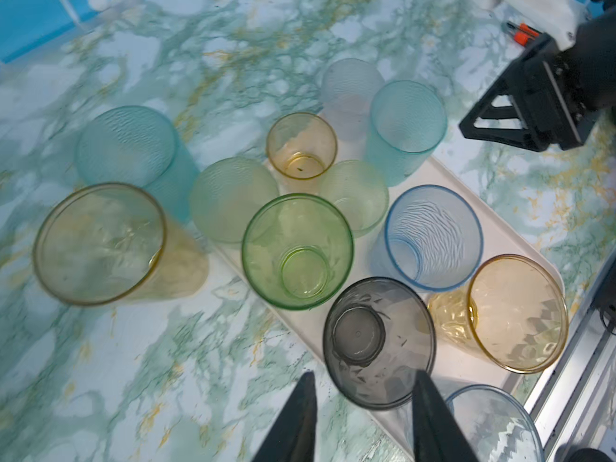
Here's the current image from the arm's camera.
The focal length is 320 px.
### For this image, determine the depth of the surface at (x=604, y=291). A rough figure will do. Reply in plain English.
It's roughly 35 centimeters from the lens.

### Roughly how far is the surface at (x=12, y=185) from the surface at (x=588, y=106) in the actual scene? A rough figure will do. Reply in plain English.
Around 57 centimeters.

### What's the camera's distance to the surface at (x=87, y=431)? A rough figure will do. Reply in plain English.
Estimated at 36 centimeters.

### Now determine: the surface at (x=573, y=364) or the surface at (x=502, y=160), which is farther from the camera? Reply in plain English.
The surface at (x=502, y=160), it's more distant.

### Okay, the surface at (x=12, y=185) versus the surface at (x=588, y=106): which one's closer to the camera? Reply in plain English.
The surface at (x=588, y=106) is nearer the lens.

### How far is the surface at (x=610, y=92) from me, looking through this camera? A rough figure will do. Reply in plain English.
The camera is 16 centimeters from the surface at (x=610, y=92).

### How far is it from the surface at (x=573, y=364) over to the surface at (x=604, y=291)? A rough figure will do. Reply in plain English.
They're about 10 centimeters apart.

